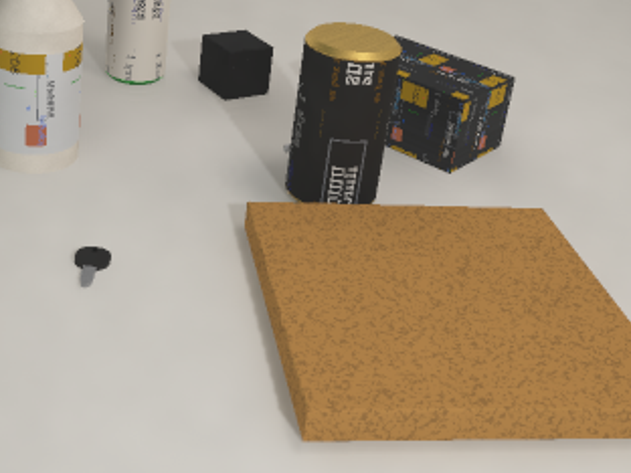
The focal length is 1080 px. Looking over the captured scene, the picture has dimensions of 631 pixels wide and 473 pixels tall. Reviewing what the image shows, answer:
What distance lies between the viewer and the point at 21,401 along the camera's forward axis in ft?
1.811

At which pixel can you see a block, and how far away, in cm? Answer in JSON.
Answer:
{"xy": [235, 65], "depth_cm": 90.3}

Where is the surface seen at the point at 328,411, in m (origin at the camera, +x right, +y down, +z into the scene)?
(0.006, 0.086, 0.550)

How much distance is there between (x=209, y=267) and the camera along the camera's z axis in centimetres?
68.5

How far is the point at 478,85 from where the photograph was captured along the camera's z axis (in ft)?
2.774

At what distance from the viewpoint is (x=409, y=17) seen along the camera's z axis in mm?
1176

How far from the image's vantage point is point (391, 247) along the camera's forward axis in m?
0.697

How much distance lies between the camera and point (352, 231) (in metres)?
0.708

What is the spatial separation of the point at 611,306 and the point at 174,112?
387mm

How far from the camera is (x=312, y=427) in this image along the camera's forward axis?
553 mm

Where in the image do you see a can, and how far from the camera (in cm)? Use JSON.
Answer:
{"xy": [342, 114], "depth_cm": 72.5}

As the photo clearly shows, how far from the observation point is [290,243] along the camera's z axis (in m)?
0.684

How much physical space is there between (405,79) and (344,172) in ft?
0.437

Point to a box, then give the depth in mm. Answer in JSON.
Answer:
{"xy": [445, 108], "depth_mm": 830}

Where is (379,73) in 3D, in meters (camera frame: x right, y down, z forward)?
(0.042, -0.108, 0.716)
